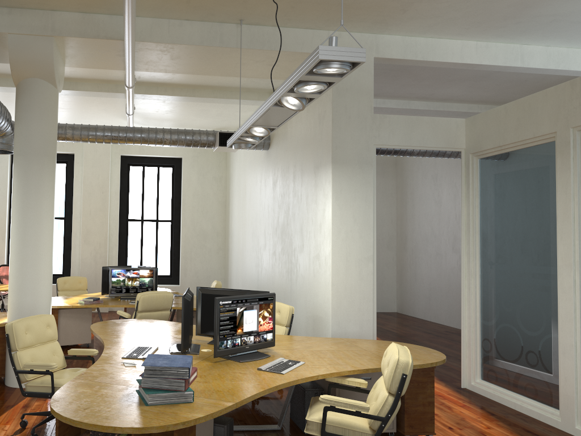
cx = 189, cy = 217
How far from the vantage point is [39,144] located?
6.11m

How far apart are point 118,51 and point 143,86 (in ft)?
7.69

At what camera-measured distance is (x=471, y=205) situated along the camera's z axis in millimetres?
6324

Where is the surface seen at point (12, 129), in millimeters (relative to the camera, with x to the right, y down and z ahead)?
(-2783, -1386, 7902)

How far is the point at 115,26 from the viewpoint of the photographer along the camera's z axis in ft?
19.6

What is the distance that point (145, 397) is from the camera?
10.5 ft

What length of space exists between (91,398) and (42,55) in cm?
426

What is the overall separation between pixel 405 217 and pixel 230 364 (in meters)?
10.5

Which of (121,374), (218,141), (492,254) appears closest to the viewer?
(121,374)

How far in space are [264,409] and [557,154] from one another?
3.95 m

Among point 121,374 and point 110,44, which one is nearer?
point 121,374

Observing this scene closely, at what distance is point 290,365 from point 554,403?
3062 millimetres

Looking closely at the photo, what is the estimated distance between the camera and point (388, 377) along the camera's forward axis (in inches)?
137

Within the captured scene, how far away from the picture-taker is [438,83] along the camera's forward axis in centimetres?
826

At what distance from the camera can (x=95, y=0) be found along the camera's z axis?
18.5 ft

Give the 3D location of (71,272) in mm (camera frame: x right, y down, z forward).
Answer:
(-2946, 1351, 12541)

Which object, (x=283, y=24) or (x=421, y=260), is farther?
(x=421, y=260)

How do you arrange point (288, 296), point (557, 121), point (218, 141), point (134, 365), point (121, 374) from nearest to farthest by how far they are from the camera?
point (121, 374), point (134, 365), point (557, 121), point (288, 296), point (218, 141)

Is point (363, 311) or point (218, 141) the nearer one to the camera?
point (363, 311)

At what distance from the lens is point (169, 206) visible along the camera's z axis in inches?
827

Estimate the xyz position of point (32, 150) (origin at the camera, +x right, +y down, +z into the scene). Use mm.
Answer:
(-1907, -819, 6077)

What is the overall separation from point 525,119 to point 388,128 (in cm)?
144

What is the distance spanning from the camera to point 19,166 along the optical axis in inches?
240
